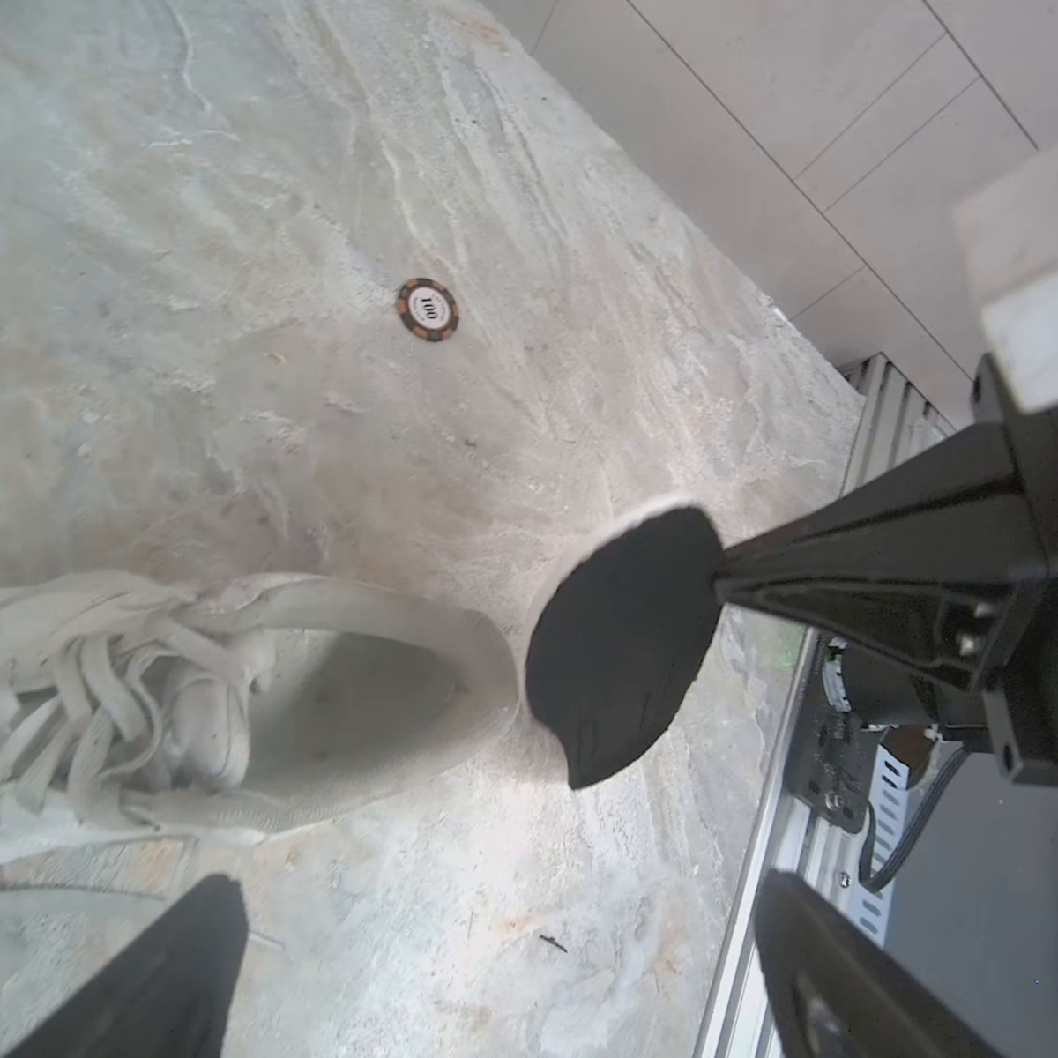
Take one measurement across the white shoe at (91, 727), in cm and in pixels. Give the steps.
Real size ≈ 7.9 cm
Opposite edges: (72, 576), (106, 841)
Size in pixels = sqrt((106 - 72)^2 + (841 - 576)^2) = 267 px
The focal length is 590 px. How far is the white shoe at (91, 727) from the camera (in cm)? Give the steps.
Distance from the camera = focal length * real size / size in pixels = 590 * 7.9 / 267 = 17.5 cm
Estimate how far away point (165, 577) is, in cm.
27.5
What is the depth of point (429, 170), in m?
0.395
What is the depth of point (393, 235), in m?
0.371
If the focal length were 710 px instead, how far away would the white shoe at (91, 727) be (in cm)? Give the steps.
Distance from the camera = focal length * real size / size in pixels = 710 * 7.9 / 267 = 21.0 cm
